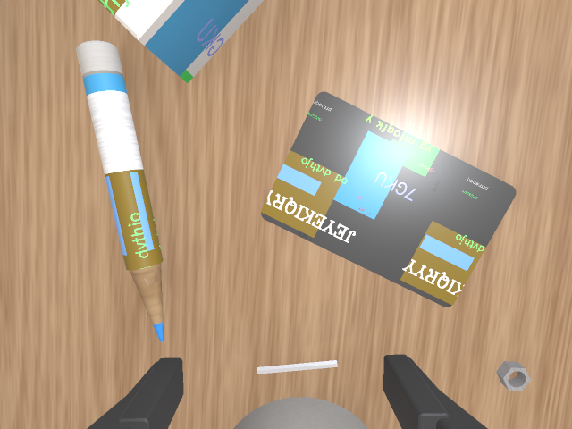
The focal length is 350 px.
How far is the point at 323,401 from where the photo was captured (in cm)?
14.5

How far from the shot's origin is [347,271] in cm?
14.0

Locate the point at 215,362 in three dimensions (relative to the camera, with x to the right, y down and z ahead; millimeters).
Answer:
(-29, 62, 145)

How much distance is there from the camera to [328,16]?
5.07 inches

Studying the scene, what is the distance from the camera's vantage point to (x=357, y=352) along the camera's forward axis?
0.14 metres

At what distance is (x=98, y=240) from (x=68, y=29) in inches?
3.17

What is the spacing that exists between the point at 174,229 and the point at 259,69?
7.0 cm

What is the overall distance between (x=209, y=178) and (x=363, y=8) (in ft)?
0.28

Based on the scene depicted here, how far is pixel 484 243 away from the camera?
137mm

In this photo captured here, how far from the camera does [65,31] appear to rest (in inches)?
5.14

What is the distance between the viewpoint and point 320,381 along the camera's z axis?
0.478 feet

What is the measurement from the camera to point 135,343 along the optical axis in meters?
0.14

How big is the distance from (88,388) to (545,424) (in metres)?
0.19

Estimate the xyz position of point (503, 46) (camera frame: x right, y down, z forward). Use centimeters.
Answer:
(8.1, -6.2, 12.9)
